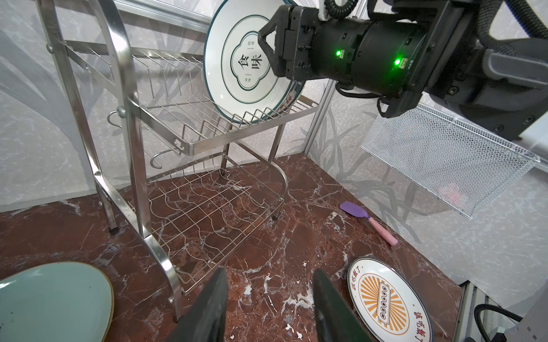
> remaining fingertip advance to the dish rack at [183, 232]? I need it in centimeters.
25.8cm.
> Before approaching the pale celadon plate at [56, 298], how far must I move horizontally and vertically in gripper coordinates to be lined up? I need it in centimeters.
34.0cm to the left, then 21.7cm down.
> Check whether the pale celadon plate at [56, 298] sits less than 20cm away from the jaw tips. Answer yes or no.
No.
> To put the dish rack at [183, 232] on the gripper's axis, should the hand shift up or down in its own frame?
Down.
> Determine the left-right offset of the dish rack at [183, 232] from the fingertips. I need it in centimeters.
19.0cm to the left.
